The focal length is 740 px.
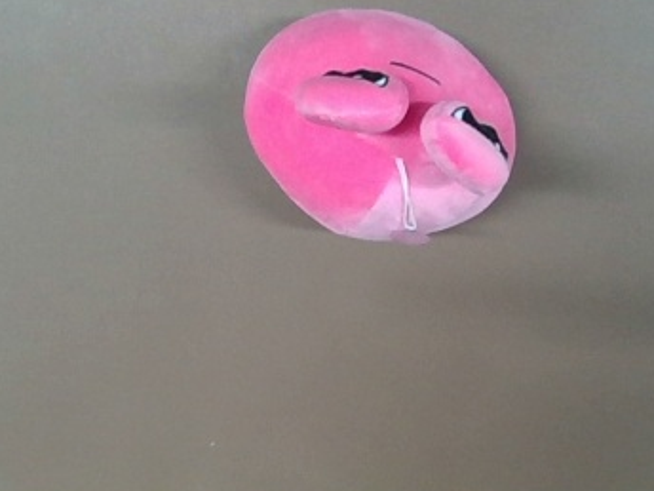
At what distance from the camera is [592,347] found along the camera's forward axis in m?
0.61

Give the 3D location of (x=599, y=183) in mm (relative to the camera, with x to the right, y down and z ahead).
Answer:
(215, -49, 581)

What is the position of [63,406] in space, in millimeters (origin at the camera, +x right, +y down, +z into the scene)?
(-231, 141, 642)

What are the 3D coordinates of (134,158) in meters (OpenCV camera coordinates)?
(-0.152, -0.068, 0.586)

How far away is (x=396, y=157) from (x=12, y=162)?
32.9 centimetres

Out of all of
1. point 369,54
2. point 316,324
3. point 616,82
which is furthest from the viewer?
point 316,324

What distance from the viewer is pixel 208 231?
1.963 ft

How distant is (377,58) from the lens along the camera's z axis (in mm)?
453

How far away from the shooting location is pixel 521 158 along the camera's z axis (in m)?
0.58

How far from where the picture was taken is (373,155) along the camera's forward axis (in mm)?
440

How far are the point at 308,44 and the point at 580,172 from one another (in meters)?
0.25

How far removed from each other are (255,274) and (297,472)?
0.19 m

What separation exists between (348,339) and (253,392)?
0.314 feet

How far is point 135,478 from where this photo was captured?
65.7cm

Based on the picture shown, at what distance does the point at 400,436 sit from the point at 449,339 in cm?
9.9

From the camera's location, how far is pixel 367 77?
16.29 inches

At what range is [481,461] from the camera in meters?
0.64

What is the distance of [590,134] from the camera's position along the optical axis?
1.876 ft

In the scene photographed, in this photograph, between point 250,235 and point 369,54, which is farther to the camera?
point 250,235

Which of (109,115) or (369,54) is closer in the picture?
(369,54)

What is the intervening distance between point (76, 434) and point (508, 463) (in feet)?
1.26

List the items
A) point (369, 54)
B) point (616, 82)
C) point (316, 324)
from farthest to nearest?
1. point (316, 324)
2. point (616, 82)
3. point (369, 54)

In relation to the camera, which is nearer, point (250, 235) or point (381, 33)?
point (381, 33)
